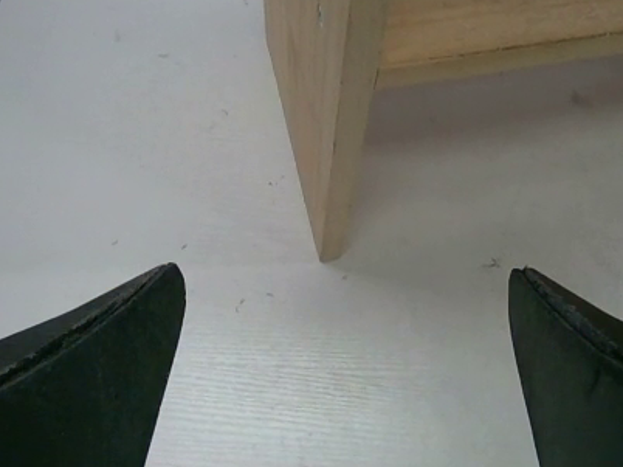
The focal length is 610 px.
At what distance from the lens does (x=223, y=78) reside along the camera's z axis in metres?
0.48

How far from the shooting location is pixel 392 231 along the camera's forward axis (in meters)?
0.43

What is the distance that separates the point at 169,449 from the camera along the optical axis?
37.9cm

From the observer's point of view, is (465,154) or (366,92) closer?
(366,92)

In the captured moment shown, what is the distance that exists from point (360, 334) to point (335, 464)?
82mm

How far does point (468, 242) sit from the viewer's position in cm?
43.3

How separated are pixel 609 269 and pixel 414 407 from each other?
0.583ft

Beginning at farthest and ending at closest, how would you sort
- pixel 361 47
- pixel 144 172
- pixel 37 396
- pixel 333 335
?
pixel 144 172 > pixel 333 335 > pixel 361 47 > pixel 37 396

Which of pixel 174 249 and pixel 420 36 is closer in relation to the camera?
pixel 420 36

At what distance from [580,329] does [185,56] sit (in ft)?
1.45

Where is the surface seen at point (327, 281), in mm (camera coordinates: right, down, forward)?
(12, 32, 420)

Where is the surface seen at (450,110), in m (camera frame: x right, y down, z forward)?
(0.111, -0.098, 0.476)

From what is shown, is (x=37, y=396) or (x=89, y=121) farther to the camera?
(x=89, y=121)

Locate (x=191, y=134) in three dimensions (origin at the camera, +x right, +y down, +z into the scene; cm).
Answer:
(-8.8, -7.4, 46.1)

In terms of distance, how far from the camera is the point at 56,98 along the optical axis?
1.541ft

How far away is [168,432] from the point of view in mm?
383

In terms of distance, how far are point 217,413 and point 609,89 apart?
1.311ft

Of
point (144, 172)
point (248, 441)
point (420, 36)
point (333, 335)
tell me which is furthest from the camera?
point (144, 172)

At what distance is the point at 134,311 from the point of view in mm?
122

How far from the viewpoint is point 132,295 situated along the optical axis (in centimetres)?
12.3

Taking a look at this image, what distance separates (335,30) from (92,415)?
16.1cm

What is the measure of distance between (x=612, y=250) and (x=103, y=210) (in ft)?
1.21

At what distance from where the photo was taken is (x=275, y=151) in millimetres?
457
